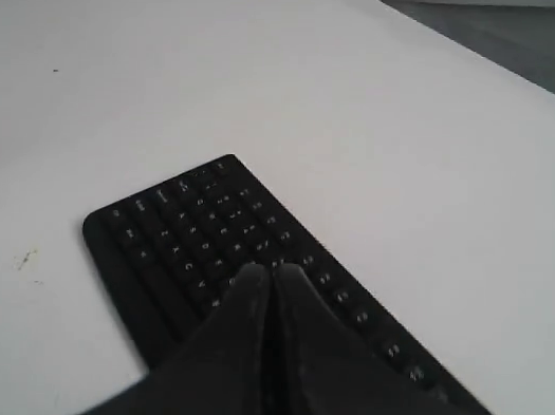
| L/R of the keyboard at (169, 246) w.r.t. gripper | Left |
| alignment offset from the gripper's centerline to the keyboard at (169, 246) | 0.068m to the left, then 0.103m down |
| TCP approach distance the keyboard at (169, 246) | 0.241m |
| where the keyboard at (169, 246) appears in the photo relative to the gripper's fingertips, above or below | Above |
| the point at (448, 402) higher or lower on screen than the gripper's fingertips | Lower |
